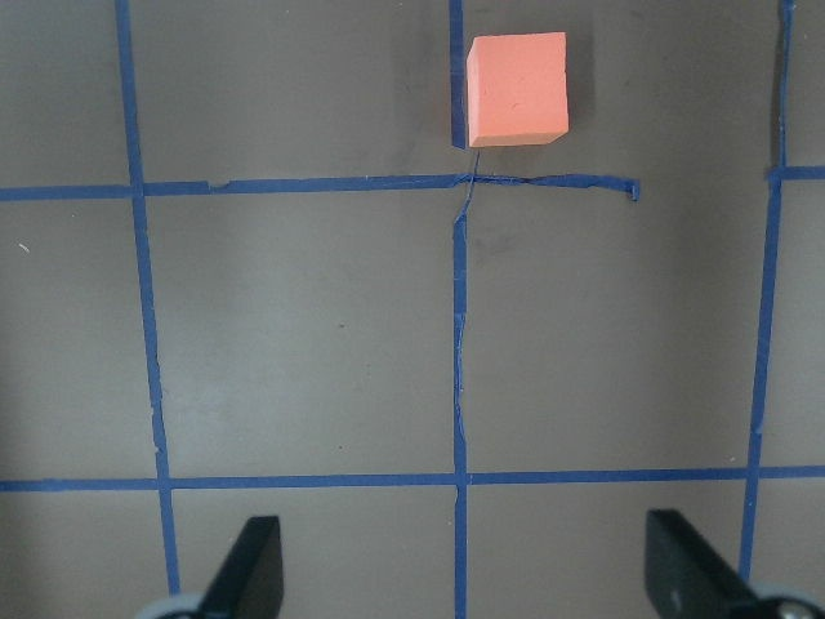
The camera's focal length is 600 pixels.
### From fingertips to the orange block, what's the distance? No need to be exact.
Around 31cm.

